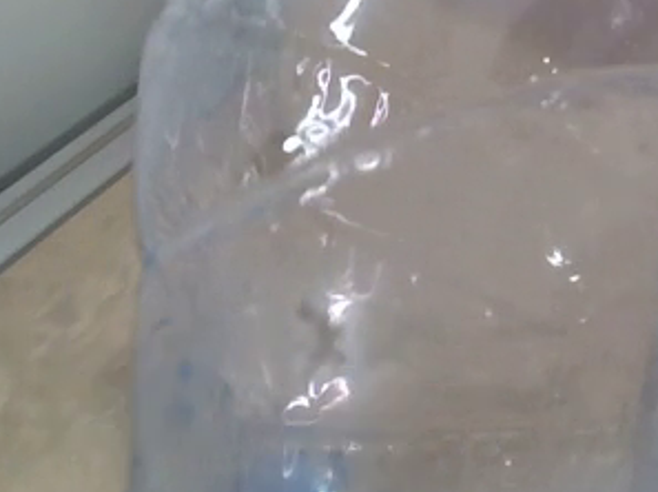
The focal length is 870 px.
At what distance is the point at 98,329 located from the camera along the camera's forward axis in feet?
1.476

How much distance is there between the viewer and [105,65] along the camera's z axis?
61.4cm

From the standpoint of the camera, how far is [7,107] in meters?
0.561

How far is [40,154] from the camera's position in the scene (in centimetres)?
60.3

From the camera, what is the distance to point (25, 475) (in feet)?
1.301

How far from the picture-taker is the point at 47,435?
0.410 m

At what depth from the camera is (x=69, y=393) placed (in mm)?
425

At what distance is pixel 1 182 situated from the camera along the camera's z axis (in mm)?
584
